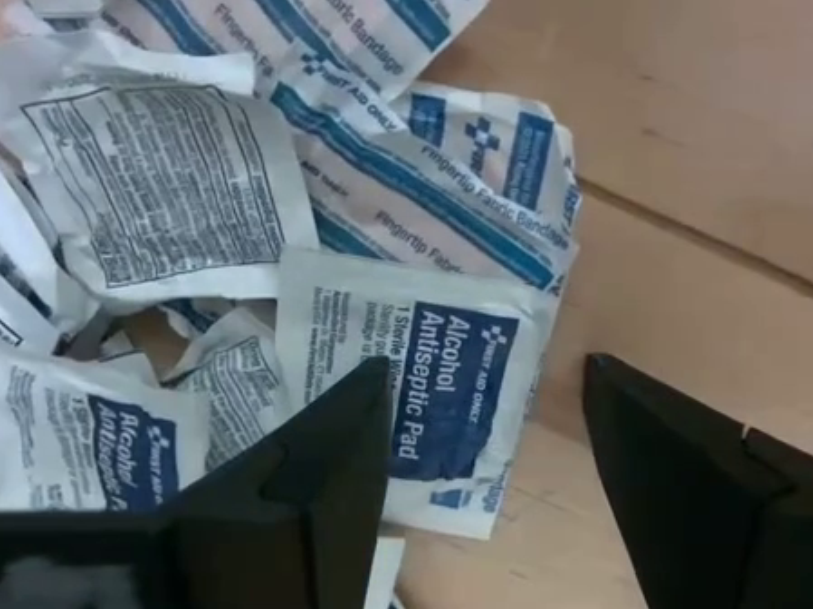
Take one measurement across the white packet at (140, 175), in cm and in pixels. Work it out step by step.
True span: about 4.5 cm
Opposite edges: (127, 44), (154, 300)
Span in pixels = sqrt((154 - 127)^2 + (300 - 44)^2) = 257 px
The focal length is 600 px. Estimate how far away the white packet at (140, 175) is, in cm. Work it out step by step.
Distance from the camera = focal length * true span / span in pixels = 600 * 4.5 / 257 = 10.5 cm
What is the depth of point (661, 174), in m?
0.10
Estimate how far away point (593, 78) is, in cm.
9.5
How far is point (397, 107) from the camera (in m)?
0.10
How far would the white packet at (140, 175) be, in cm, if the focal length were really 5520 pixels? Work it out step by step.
Distance from the camera = focal length * true span / span in pixels = 5520 * 4.5 / 257 = 96.7 cm
